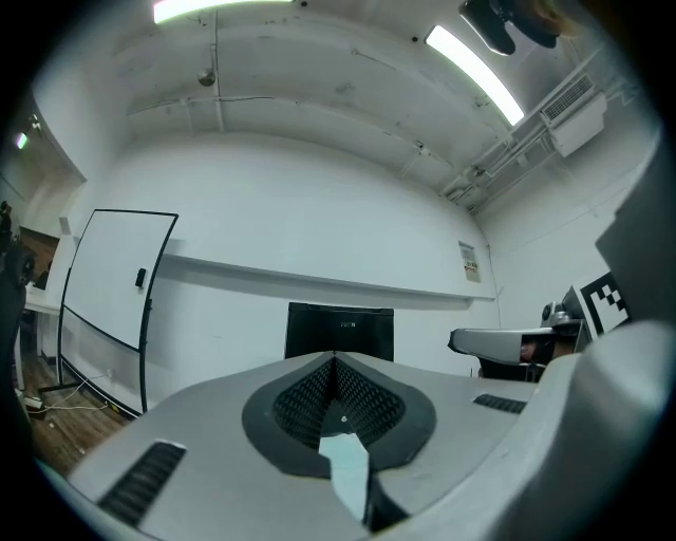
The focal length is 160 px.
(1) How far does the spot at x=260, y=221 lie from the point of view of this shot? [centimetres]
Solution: 106.9
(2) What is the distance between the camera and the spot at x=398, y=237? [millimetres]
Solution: 1438
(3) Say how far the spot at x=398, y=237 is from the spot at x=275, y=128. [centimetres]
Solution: 176.7
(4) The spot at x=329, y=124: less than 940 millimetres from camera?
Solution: nope
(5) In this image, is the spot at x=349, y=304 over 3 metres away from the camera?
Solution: nope
